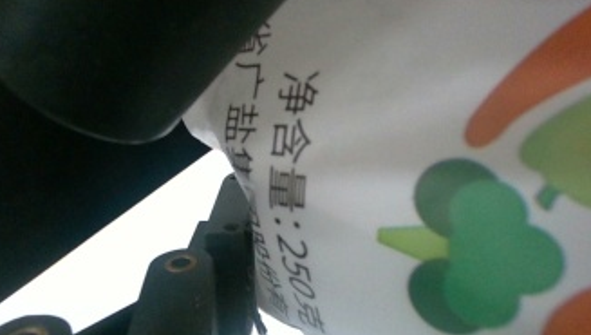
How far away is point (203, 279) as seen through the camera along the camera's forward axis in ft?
0.23

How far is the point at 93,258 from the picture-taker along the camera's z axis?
14.09 inches

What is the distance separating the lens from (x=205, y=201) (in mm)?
411

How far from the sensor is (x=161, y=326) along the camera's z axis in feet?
0.19

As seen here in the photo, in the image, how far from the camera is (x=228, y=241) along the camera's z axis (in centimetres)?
8.3

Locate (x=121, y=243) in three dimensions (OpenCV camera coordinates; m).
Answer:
(-0.167, 0.073, 0.371)

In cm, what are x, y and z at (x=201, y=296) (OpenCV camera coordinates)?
(-1.6, 2.2, 6.5)

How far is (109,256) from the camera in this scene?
1.162 ft

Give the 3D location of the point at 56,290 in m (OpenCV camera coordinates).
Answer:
(-0.203, 0.105, 0.324)

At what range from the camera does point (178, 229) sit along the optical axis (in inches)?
14.67

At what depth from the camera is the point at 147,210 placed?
422 millimetres

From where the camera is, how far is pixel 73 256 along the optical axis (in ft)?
1.21
